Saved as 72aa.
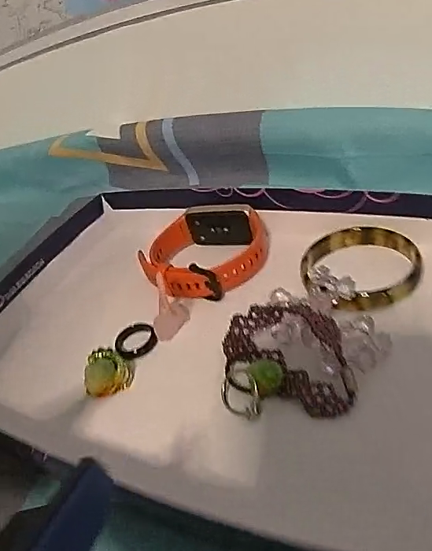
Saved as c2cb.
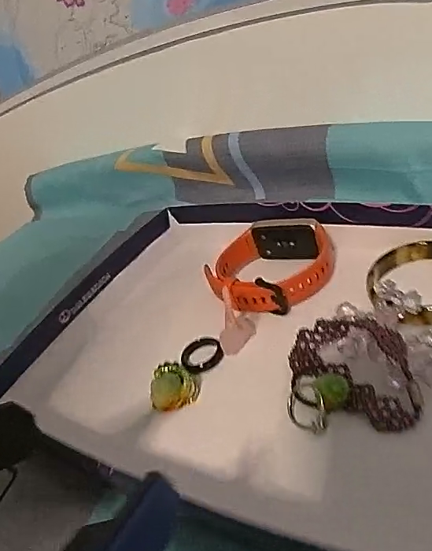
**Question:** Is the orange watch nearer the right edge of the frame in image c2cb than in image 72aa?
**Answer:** yes

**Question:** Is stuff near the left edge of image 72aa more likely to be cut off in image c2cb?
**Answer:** no

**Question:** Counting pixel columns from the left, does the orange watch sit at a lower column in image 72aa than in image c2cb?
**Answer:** yes

